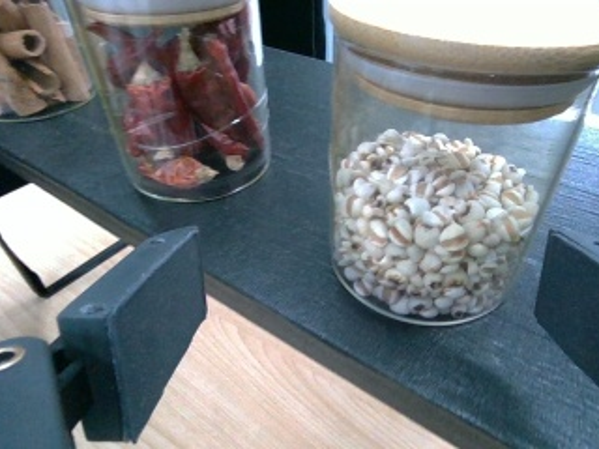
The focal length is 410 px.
the grain jar at pixel (444, 188) distance to camera (cm) ... 9.9
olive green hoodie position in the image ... not in the image
the chilli jar camera distance (cm) ... 15.8
viewer distance to the cinnamon jar (cm) ... 22.1
